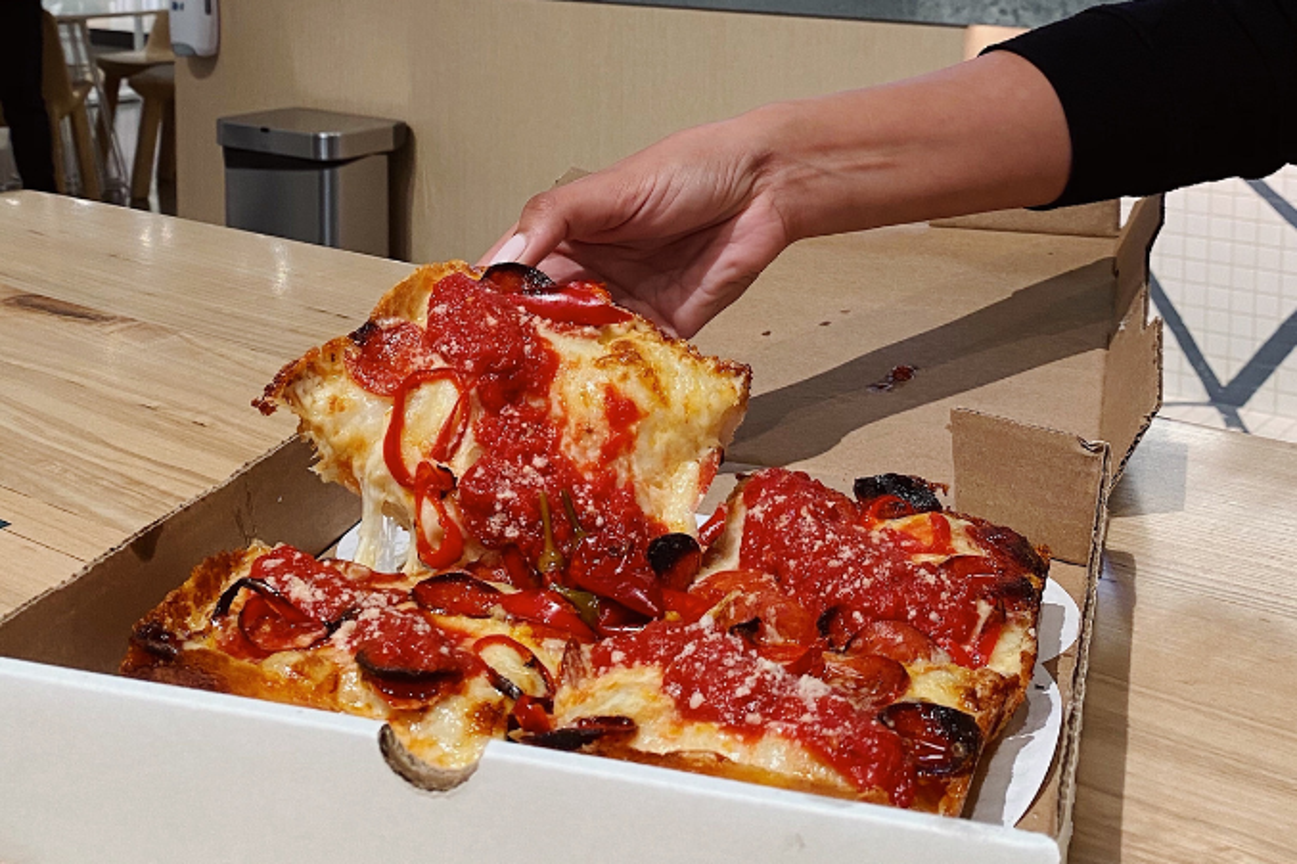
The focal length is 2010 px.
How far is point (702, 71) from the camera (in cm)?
411.3
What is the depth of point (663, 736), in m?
1.487
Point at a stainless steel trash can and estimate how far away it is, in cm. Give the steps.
Pixel: (311, 175)
Opposite edges: (225, 158), (386, 192)
Size in pixels = sqrt((386 - 225)^2 + (192 - 158)^2) = 165 px
Physical size ≈ 36.0 cm
Depth = focal length * physical size / size in pixels = 2010 * 36.0 / 165 = 438.5 cm
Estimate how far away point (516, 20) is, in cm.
442.7
